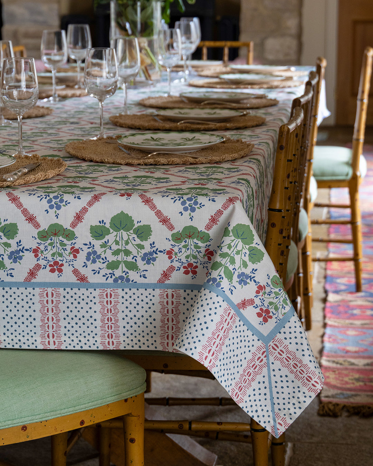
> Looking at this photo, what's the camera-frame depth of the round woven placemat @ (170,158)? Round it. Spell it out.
One hundred seventy-seven centimetres.
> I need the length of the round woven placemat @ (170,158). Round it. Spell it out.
Thirty-seven centimetres.
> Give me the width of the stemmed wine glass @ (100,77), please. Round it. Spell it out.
Seven centimetres.
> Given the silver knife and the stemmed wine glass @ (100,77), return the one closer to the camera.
The silver knife.
